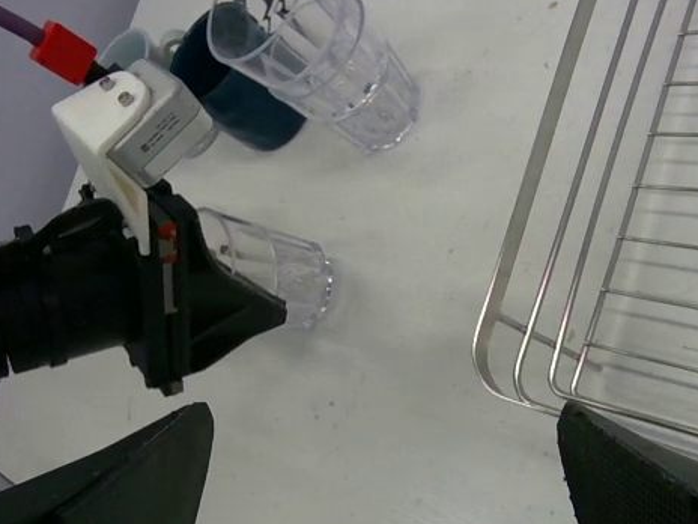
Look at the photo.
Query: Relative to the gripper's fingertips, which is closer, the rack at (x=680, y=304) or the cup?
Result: rack
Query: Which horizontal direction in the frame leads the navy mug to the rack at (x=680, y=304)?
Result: right
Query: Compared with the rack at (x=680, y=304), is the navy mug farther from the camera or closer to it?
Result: farther
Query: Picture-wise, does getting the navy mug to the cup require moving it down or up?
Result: down
